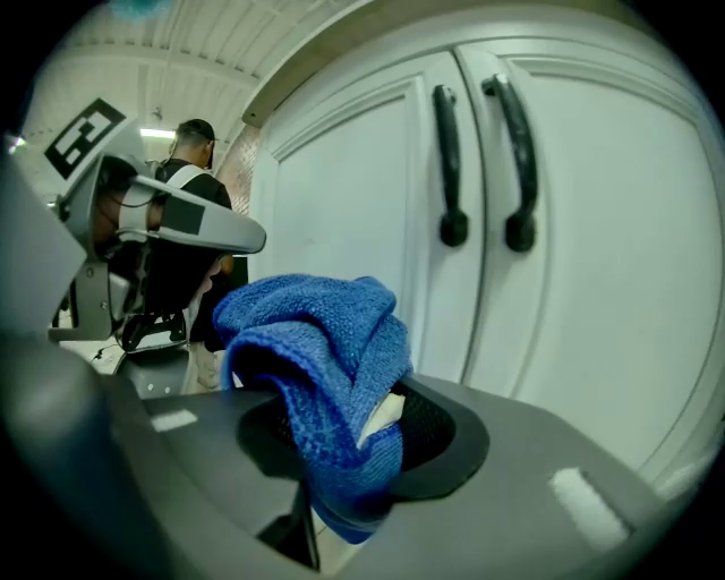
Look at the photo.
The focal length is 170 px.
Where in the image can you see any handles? (450,159)
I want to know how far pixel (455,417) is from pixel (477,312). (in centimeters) 6.5 cm
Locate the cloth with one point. (322,364)
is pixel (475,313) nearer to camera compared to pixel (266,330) no
